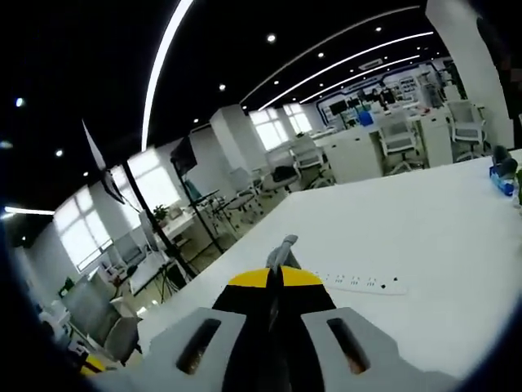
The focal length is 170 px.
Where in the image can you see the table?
[424,237]

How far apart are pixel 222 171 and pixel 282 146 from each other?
107.49 inches

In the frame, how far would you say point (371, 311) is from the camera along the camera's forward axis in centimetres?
23.5

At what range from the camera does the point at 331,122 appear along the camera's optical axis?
5.42 metres

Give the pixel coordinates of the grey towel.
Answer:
(283,248)

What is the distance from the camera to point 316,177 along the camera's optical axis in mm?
3176

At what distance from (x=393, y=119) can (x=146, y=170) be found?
18.124ft

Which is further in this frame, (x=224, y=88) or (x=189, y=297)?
(x=224, y=88)

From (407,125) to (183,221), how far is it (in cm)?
334.2

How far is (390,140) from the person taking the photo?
73.25 inches

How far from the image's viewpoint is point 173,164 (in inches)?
70.38

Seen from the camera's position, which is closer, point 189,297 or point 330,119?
point 189,297

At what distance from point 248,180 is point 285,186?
41.49 inches

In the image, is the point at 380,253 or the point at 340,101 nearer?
the point at 380,253

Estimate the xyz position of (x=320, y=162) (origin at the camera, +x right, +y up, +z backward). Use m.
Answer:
(0.825, 0.459, -2.675)

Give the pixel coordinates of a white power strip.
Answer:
(359,282)

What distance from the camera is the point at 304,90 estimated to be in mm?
5335

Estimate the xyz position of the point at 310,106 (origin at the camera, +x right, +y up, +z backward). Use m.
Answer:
(1.496, 3.097, -5.714)

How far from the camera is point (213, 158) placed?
501.5cm

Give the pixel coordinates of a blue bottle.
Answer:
(505,186)

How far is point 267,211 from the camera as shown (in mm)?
3324
